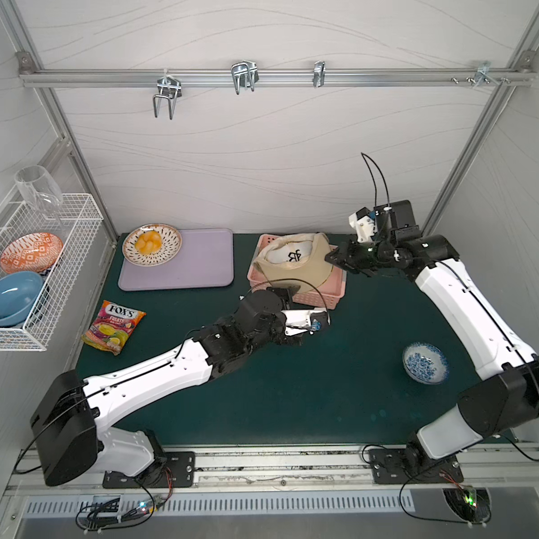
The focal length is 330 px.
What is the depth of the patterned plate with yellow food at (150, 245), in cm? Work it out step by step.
Endpoints: (121, 245), (180, 245)
Real span ≈ 20.4 cm
Span in pixels = 180 − 121 = 59 px
Distance from the camera = focal length × real span ÷ span in pixels = 330 × 20.4 ÷ 59 = 114.1 cm
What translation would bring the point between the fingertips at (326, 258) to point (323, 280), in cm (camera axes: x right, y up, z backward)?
-1.2, -5.2, 2.7
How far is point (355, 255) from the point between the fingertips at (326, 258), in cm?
10.9
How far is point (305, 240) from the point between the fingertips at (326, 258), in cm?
14.3
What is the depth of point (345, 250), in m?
0.682
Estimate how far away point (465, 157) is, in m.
1.007
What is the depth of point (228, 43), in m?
0.784
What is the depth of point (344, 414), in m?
0.835
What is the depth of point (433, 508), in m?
0.707
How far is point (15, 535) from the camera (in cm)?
67.9
